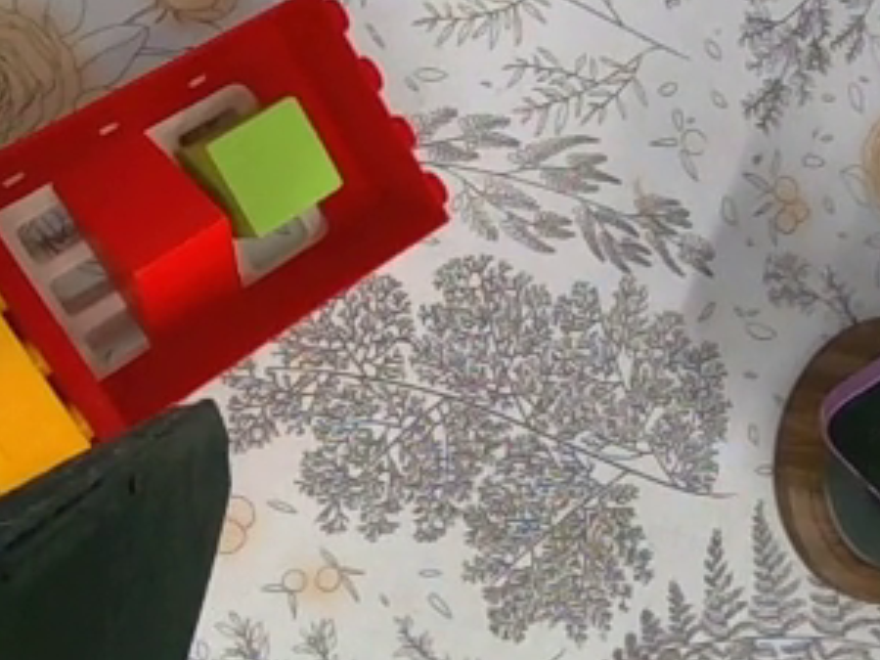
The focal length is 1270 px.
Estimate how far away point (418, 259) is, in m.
0.341
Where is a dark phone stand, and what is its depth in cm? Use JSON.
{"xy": [863, 555], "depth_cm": 40.0}
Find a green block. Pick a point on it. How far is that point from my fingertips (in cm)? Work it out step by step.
Where the fingertips would meet: at (571, 451), depth ≈ 14.9 cm
Green block: at (259, 162), depth ≈ 29.1 cm
Ahead = object depth − fingertip depth = 29.1 − 14.9 = 14.2 cm
Right of the fingertips ≈ -7.4 cm
Down from the fingertips ≈ -4.8 cm
Straight-line distance = √(ahead² + right² + down²) = √(14.2² + (-7.4)² + (-4.8)²) = 16.7 cm
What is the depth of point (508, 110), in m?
0.354
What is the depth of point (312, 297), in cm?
29.4
